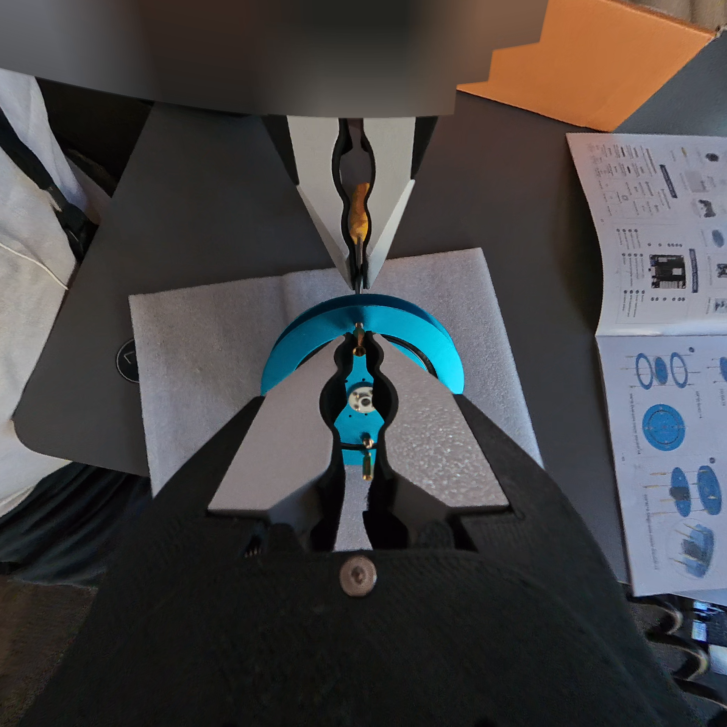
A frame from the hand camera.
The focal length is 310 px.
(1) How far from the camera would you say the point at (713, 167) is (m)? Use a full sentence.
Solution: From the lens, the point at (713, 167) is about 0.301 m away.
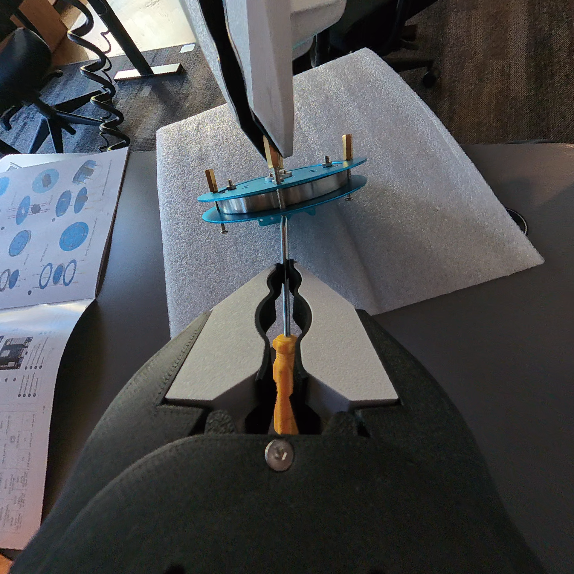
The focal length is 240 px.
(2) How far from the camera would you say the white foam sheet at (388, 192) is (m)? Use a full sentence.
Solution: From the lens, the white foam sheet at (388, 192) is about 0.203 m away.
